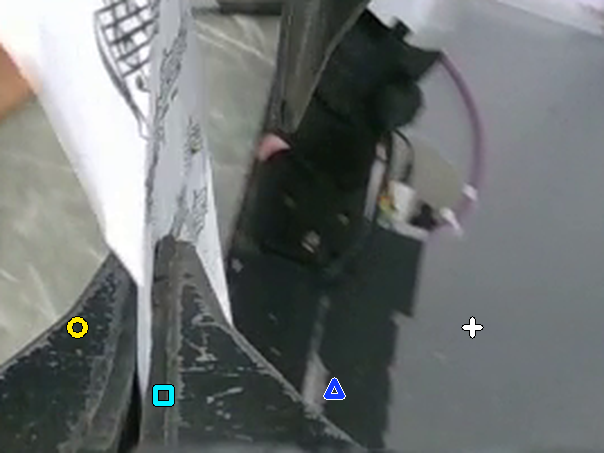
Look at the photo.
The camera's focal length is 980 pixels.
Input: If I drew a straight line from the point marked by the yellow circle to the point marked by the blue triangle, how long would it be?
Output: Approximately 51.6 cm.
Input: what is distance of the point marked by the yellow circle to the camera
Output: Approximately 10.4 cm.
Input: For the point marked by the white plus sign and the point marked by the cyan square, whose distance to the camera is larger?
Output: The point marked by the white plus sign.
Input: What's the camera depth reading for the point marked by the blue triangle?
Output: Approximately 61.1 cm.
